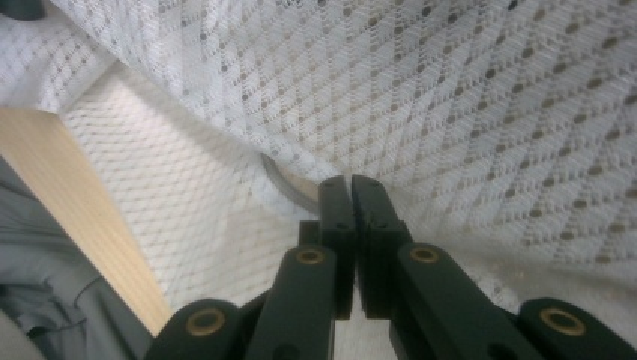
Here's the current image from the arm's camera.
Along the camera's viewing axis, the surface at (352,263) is 3.1 in out.
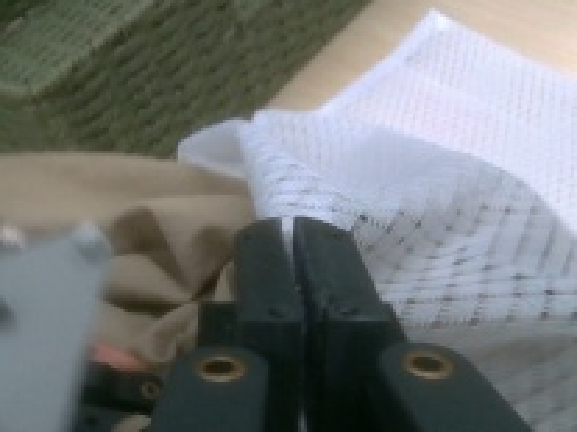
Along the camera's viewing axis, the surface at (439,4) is 18.6 in out.
